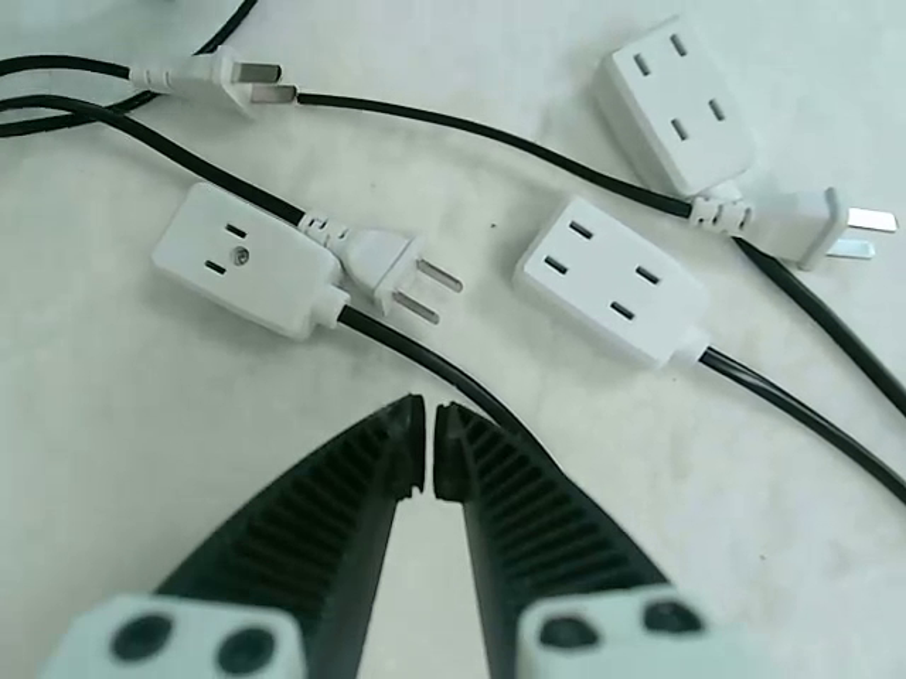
- If you packed items into a bag while scanning the picture left to right, would the loose plug go in after the double socket? Return JSON.
- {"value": "no"}
- Between the double socket and the loose plug, which would max() with key set to pixel x return, the double socket or the loose plug? Return JSON.
- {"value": "the double socket"}
